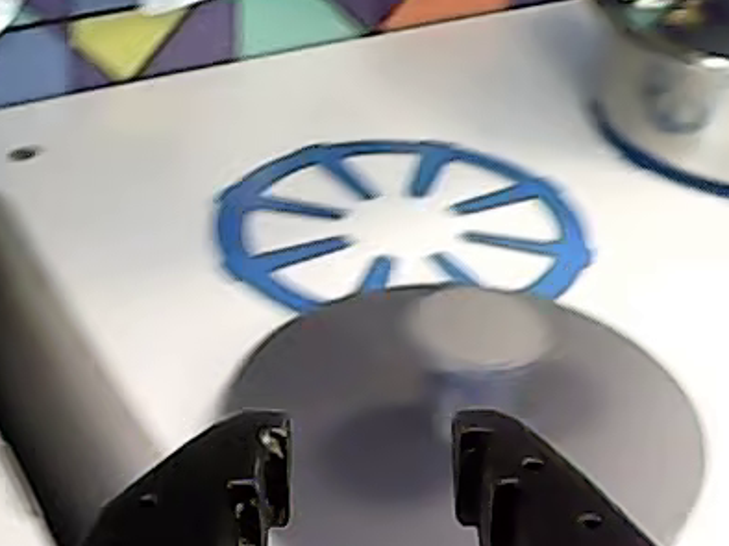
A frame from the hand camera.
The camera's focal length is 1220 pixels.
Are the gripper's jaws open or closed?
The gripper's jaws are open.
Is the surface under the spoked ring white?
Yes, it's white.
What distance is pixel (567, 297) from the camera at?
Maybe 0.289m.
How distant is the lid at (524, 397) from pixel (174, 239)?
About 0.106m apart.
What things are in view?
Grey lid, blue spoked ring, shiny metal pot, white surface, colourful patterned backdrop, black gripper fingers
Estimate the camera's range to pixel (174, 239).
Roughly 0.308m.
